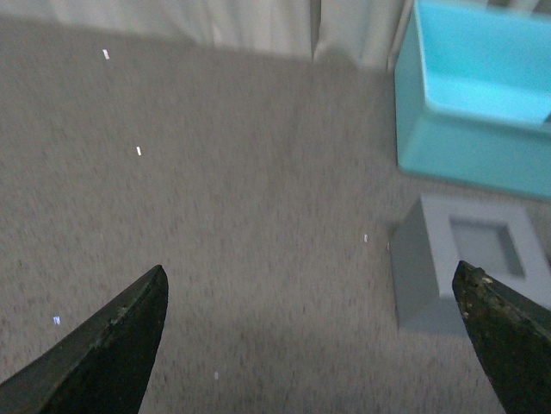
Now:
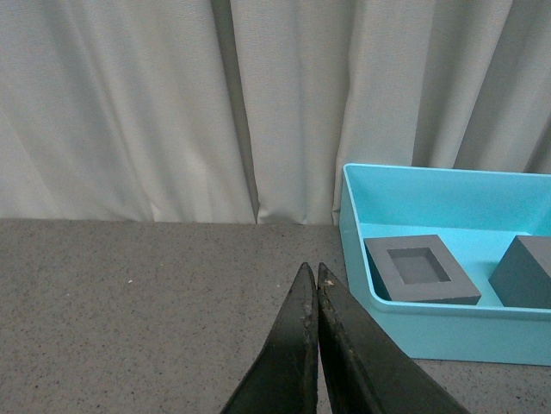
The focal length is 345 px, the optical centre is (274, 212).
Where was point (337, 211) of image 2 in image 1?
[396, 54]
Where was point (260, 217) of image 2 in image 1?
[318, 50]
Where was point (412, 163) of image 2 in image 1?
[488, 6]
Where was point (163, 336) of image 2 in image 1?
[224, 133]
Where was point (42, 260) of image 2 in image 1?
[115, 63]
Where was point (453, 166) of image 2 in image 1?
[532, 11]
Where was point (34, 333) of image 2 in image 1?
[116, 115]
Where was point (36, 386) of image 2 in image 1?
[124, 151]
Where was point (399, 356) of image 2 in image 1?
on the gripper
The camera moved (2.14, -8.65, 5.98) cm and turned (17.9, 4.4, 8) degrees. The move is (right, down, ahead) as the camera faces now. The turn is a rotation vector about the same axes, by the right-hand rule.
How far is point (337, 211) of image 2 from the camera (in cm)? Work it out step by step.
In image 1: (396, 54)
Lens distortion: small
Corrected for the turn = (396, 54) rotated by (-17.9, -4.4, -8) degrees = (344, 161)
Disparity in y = 161 − 211 = -50 px
Pixels from centre = 161 − 212 = -51 px
Depth = (focal length × move down − pixels from centre × move ahead) ÷ disparity = (345 × (-8.65) − (-51) × 5.98) ÷ (-50) = (-2984.25 − (-304.98)) ÷ (-50) = -2679.27 ÷ (-50) = 53.6 cm
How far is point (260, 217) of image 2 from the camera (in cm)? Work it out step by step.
In image 1: (318, 50)
Lens distortion: small
Corrected for the turn = (318, 50) rotated by (-17.9, -4.4, -8) degrees = (275, 166)
Disparity in y = 166 − 217 = -51 px
Pixels from centre = 166 − 212 = -46 px
Depth = (focal length × move down − pixels from centre × move ahead) ÷ disparity = (345 × (-8.65) − (-46) × 5.98) ÷ (-51) = (-2984.25 − (-275.08)) ÷ (-51) = -2709.17 ÷ (-51) = 53.1 cm
